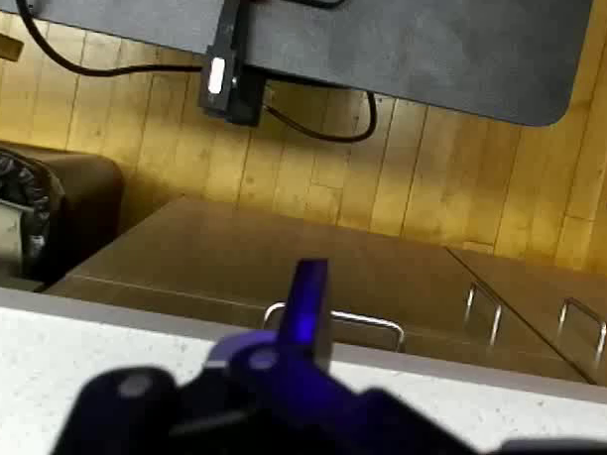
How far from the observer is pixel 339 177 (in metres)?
1.352

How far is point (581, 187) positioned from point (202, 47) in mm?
1083

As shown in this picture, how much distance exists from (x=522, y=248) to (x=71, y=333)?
1.115 metres

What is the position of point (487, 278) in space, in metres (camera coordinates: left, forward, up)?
(-0.271, 1.047, -0.075)

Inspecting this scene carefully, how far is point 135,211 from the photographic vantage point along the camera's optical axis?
1348mm

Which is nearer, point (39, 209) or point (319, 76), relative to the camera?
point (319, 76)

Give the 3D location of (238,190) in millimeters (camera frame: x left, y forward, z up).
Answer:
(115, 1348, 67)

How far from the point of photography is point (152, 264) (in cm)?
71.9

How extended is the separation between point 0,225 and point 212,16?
0.412 meters

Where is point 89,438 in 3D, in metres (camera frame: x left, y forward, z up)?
(0.028, 0.102, -0.028)

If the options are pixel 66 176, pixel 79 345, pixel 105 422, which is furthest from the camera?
pixel 66 176

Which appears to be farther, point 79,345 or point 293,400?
point 79,345

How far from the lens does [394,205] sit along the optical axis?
53.66 inches

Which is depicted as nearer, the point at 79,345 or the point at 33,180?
the point at 79,345

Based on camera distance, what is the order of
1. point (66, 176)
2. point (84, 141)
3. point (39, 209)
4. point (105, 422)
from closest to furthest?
point (105, 422) → point (39, 209) → point (66, 176) → point (84, 141)

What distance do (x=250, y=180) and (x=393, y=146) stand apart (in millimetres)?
271

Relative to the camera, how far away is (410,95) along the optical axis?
1.558ft

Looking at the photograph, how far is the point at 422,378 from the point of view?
41.9 centimetres

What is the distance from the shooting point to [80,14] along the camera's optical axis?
0.469 m

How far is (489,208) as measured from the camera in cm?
137.0

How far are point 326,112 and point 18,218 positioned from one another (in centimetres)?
66.9

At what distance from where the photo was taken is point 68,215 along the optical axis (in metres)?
0.907

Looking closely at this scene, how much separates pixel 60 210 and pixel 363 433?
832mm
